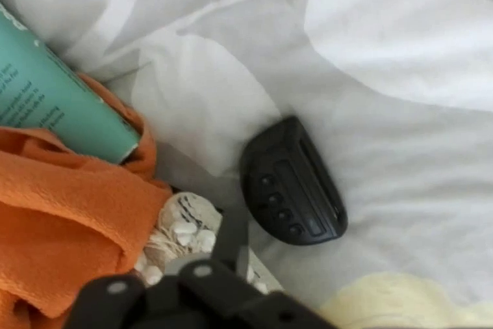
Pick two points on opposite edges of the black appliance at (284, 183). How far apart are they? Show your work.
True span ≈ 9.5 cm
Opposite edges: (259, 133), (315, 244)
Apparent span = √((315 - 259)² + (244 - 133)²) = 124 px
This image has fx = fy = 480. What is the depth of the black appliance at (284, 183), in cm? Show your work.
Distance = focal length × true span / apparent span = 480 × 9.5 / 124 = 36.8 cm
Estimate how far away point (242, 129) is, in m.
0.363
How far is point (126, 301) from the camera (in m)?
0.102
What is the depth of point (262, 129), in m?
0.365
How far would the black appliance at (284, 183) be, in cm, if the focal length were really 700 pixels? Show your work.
Distance = focal length × true span / apparent span = 700 × 9.5 / 124 = 53.6 cm
